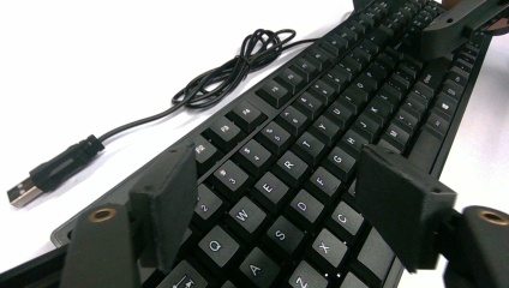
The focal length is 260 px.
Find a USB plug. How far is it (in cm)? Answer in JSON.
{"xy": [57, 171], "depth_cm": 13.0}
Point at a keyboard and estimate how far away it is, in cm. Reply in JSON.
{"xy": [280, 233], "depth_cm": 12.0}
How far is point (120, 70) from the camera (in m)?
0.190
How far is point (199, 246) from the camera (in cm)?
11.0
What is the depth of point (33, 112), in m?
0.158
